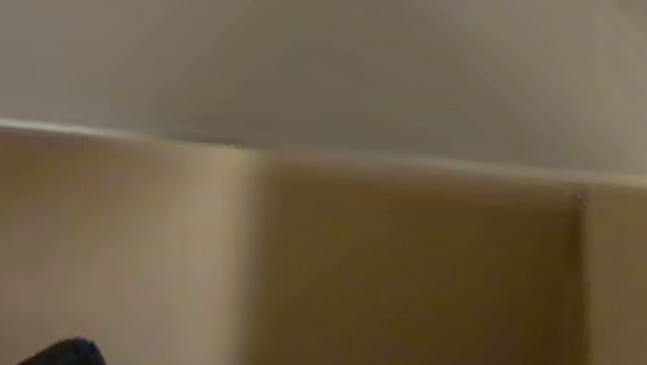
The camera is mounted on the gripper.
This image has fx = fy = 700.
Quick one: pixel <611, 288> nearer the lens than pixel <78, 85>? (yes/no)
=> no
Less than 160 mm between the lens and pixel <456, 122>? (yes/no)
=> yes
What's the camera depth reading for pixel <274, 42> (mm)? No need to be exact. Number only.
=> 89
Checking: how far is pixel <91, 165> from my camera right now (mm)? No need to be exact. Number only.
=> 206
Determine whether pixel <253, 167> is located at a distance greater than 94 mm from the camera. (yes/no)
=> yes
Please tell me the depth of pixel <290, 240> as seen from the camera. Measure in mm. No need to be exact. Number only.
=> 201
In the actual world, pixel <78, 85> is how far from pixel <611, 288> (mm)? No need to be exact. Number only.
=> 126
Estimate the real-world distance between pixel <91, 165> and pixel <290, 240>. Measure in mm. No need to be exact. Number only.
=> 58
